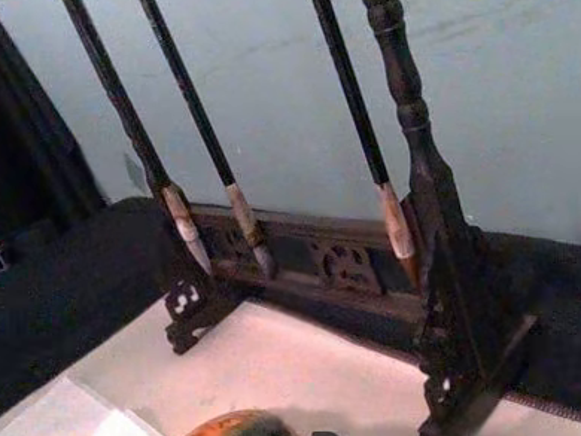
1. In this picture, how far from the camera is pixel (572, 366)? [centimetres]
roughly 30.6 centimetres
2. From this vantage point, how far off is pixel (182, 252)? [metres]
roughly 0.465 metres
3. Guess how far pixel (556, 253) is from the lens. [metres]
roughly 0.398 metres
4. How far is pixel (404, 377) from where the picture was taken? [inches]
roughly 13.8 inches
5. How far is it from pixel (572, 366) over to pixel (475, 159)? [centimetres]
roughly 17.8 centimetres
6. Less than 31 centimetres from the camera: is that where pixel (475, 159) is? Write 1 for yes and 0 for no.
0
